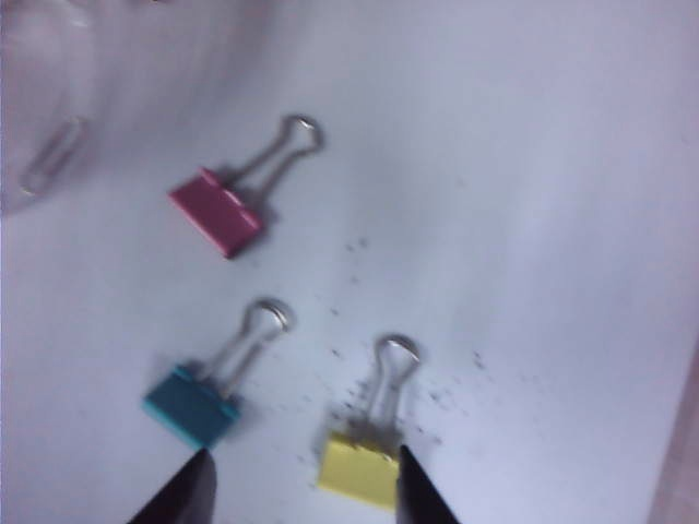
Which side of the small blue binder clip at <194, 408>, left or right in the camera view, faces away from the pale-yellow binder clip at <360, 463>? Left.
In 'from the camera, the pale-yellow binder clip at <360, 463> is on the ___ of the small blue binder clip at <194, 408>', which option is incorrect, right or left? Left.
